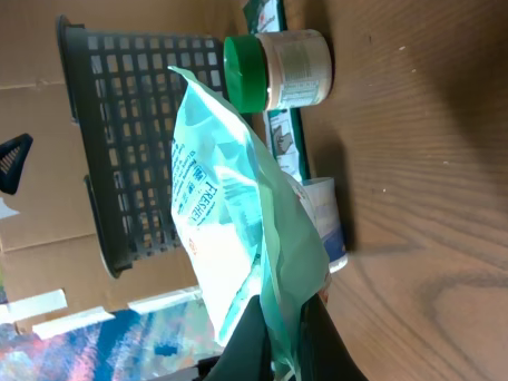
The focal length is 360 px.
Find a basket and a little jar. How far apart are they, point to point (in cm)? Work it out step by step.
Basket: at (125, 91), depth ≈ 56.3 cm
Little jar: at (276, 62), depth ≈ 29.1 cm
Gap in the image plane ≈ 24.5 cm
Depth gap = 56.3 − 29.1 = 27.2 cm
Total distance = √(gap in the image plane² + depth gap²) = √(24.5² + 27.2²) = 36.6 cm
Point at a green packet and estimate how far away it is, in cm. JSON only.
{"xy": [264, 13], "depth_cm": 42.7}
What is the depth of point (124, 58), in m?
0.558
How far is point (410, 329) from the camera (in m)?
0.271
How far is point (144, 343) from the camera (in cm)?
99.2
